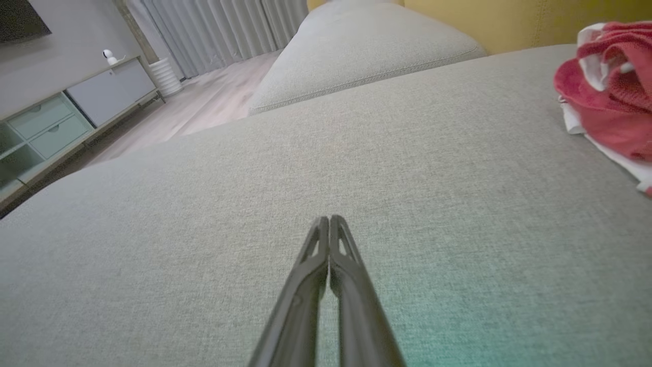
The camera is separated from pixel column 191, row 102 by 2.4 m.
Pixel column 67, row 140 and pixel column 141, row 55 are 1.3 m apart.
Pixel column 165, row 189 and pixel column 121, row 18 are 3.6 m apart.
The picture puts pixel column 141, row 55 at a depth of 2.5 m.
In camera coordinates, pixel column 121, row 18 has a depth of 2.5 m.
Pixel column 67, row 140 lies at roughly 1.7 m from the camera.
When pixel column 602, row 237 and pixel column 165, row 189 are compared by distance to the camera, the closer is pixel column 602, row 237.
